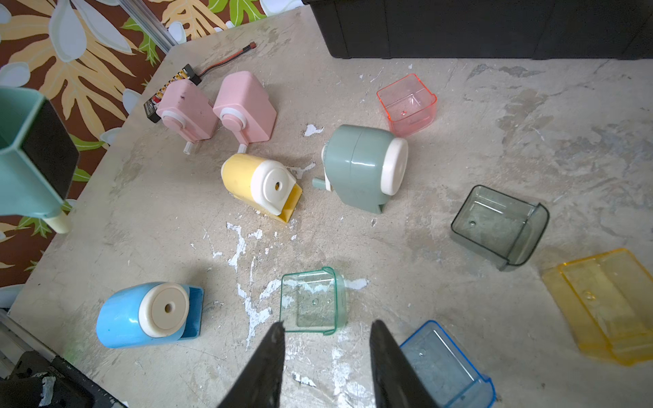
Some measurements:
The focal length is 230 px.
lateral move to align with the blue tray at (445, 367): 4 in right
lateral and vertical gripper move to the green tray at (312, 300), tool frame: 1 in left, 4 in down
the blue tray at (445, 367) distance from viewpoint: 7 in
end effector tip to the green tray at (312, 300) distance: 6 in
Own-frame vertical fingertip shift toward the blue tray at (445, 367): down
